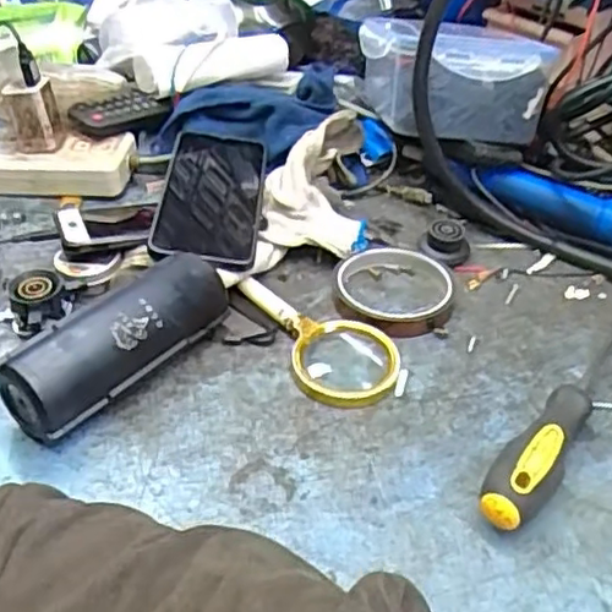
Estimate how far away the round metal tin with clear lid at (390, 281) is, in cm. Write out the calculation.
Opposite edges: (332, 284), (452, 284)
Physical size ~ 8.9 cm
Size in the image = 452 - 332 = 120 px
Focal length ~ 780 px
Depth = focal length * physical size / size in the image = 780 * 8.9 / 120 = 57.9 cm
